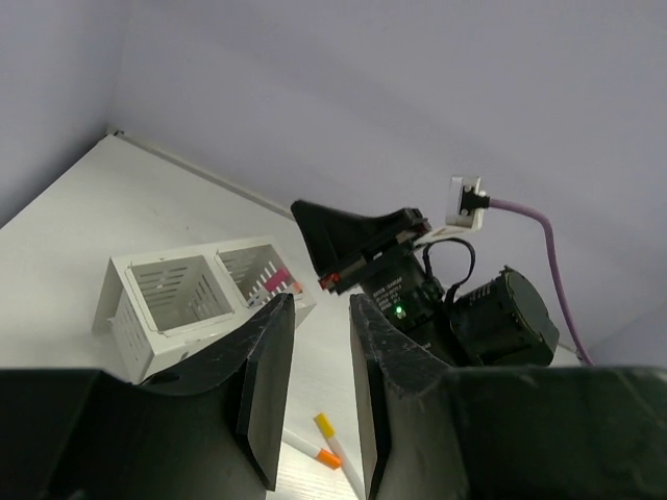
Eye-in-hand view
Right now, the yellow-capped pen at column 323, row 422 is 16.0 inches from the gripper tips.
